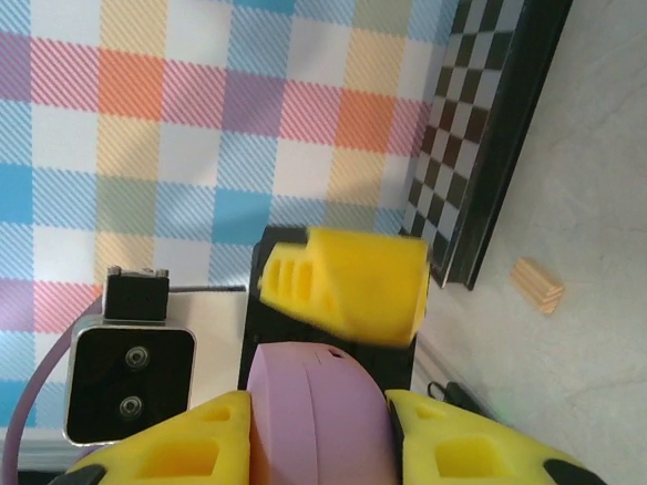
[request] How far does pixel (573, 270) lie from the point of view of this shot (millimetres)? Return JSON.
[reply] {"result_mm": 396}
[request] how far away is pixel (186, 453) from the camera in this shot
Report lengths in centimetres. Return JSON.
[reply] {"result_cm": 6.9}
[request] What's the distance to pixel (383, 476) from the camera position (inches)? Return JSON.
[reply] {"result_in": 2.8}
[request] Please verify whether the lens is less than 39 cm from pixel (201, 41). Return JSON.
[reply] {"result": false}
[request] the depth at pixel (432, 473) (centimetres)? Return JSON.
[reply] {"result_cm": 6.0}
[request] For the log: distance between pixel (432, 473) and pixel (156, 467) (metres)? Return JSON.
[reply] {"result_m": 0.042}
